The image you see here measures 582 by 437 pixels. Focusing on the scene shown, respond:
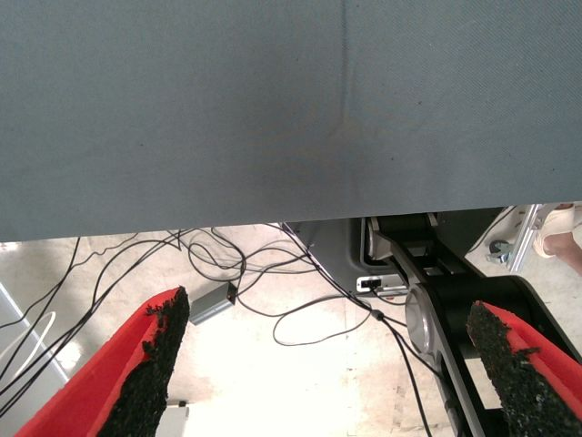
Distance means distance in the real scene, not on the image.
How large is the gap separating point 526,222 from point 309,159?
1.229 metres

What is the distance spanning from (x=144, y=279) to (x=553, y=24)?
1455 mm

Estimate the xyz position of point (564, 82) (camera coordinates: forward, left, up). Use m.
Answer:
(0.208, -0.159, 0.083)

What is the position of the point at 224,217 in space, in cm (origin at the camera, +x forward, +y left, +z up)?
(24.6, 5.1, 0.3)

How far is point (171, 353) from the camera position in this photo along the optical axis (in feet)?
0.276

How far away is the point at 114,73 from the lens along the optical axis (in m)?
0.194

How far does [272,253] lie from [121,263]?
22.62 inches

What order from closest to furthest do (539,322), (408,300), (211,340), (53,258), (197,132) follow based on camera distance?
1. (197,132)
2. (539,322)
3. (408,300)
4. (53,258)
5. (211,340)

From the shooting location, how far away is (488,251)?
4.450 feet

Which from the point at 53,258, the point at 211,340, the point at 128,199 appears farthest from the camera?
the point at 211,340

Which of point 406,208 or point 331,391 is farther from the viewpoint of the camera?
point 331,391

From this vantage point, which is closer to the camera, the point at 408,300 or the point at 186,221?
the point at 186,221

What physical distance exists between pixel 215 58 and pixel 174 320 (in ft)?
0.510

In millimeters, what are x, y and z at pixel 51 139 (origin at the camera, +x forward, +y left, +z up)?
(213, 149, 50)

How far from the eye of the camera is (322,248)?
3.140 ft

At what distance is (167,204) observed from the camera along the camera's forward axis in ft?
0.784

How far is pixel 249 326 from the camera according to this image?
1567 millimetres

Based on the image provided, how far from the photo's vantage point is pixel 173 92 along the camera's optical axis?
201mm

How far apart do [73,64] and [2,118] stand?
0.059 metres

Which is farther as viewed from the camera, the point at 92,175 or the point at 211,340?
the point at 211,340

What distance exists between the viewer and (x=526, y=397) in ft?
0.241

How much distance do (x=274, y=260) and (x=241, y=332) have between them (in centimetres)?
43.9

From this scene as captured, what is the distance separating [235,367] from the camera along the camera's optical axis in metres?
1.720
